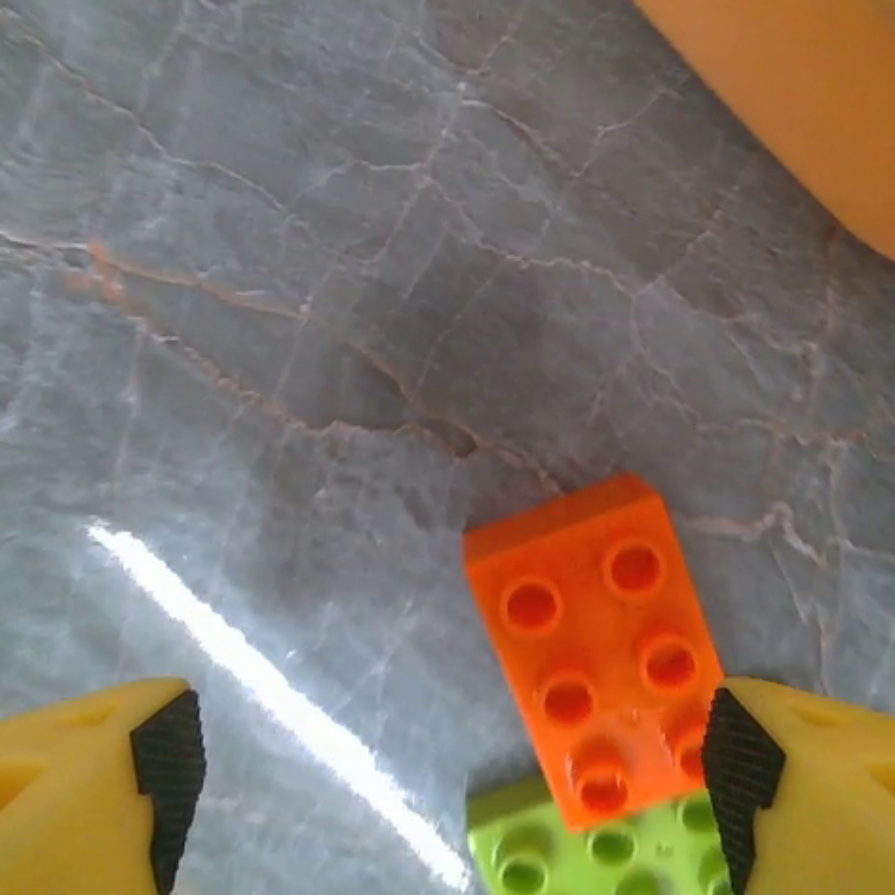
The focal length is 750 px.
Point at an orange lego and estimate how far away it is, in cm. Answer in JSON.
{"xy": [588, 605], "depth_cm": 11.3}
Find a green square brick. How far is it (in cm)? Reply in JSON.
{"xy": [664, 848], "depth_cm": 12.7}
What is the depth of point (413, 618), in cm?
13.3
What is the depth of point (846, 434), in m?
0.127
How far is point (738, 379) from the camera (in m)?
0.126
